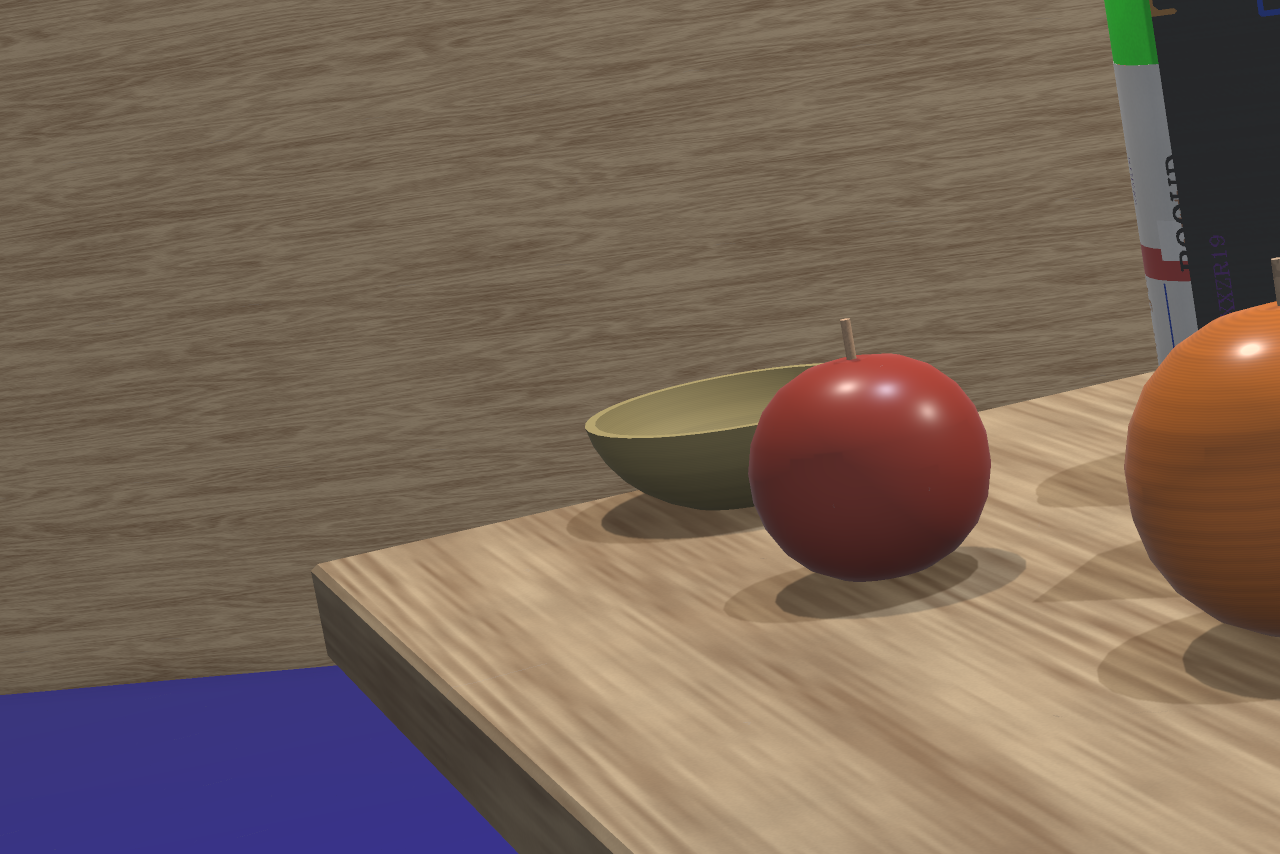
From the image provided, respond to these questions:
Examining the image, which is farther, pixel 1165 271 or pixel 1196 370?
pixel 1165 271

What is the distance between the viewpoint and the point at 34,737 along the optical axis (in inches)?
177.19

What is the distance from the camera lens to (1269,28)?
2.654ft

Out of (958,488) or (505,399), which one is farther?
(505,399)

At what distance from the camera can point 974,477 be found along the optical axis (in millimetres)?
846

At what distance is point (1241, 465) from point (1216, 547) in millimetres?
19

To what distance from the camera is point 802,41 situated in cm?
419.9

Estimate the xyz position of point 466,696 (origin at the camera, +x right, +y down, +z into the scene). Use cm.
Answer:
(-4.2, 6.5, 82.2)

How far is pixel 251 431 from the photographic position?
4.56 meters

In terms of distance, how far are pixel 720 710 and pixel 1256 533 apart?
132 millimetres

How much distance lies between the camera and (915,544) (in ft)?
2.76

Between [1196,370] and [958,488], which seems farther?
[958,488]

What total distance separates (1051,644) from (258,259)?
3781mm

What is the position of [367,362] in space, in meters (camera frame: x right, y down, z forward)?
(-0.357, -0.085, 4.484)

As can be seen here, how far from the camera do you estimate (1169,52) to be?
0.82m

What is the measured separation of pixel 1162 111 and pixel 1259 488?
222 mm

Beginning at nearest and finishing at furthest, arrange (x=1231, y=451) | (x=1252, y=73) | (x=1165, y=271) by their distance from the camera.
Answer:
(x=1231, y=451), (x=1252, y=73), (x=1165, y=271)

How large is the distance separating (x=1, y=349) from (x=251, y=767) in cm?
82.0

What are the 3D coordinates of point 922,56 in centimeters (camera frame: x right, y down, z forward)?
(34.3, -45.0, 415.6)

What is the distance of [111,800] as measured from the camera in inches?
162.21

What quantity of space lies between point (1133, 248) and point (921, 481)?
334.1cm

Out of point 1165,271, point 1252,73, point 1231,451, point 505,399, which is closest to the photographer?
point 1231,451

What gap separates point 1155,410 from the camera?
2.396ft
